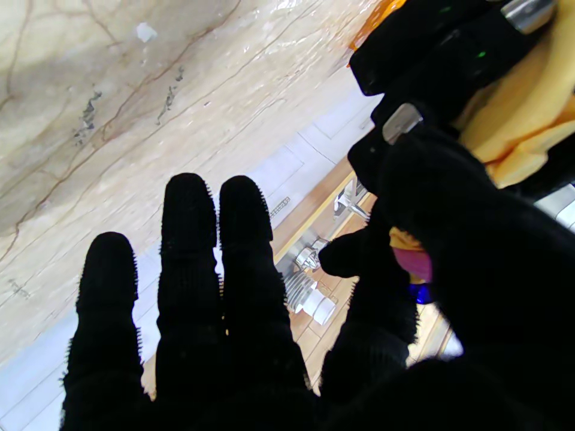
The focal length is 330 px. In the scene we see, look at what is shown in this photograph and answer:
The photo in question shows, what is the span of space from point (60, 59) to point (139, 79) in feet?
0.147

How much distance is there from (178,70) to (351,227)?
496 millimetres

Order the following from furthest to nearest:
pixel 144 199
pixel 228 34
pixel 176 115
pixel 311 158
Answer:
1. pixel 311 158
2. pixel 144 199
3. pixel 176 115
4. pixel 228 34

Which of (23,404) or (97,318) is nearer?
(97,318)

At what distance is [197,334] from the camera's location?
0.104 m

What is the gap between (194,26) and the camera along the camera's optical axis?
0.504ft

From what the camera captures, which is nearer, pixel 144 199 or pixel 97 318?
pixel 97 318

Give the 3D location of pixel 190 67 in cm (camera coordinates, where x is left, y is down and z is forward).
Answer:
(5.4, -8.3, 17.8)

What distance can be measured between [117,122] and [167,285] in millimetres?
101

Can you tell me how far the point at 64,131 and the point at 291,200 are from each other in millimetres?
490

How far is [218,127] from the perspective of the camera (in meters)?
0.289

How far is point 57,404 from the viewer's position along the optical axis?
36.1 cm

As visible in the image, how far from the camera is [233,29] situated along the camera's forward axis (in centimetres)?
18.3

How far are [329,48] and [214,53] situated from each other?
0.713 ft

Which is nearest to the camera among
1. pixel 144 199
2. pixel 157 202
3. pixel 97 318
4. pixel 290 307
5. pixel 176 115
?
pixel 97 318

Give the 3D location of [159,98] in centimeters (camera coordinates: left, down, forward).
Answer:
(7.2, -6.6, 17.7)

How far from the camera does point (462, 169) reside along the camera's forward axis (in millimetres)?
77

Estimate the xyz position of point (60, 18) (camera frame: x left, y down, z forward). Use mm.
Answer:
(73, -63, 97)

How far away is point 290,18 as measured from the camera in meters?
0.229

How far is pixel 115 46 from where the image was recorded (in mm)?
124

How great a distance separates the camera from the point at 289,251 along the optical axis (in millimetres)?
559

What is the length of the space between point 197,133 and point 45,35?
0.531 feet

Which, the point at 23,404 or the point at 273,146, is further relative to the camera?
the point at 273,146
